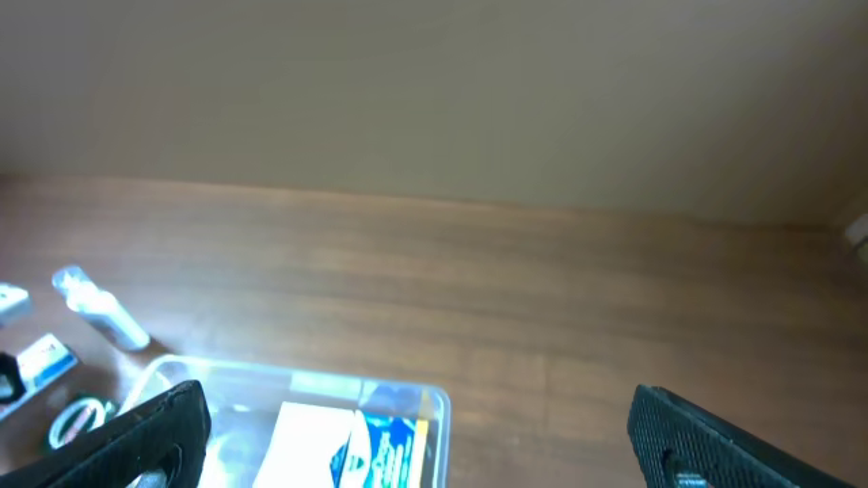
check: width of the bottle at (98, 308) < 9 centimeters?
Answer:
Yes
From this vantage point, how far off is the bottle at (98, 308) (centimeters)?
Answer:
Roughly 51.2 centimeters
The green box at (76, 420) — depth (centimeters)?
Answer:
Roughly 48.9 centimeters
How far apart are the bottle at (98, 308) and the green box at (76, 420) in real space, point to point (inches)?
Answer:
Roughly 4.9 inches
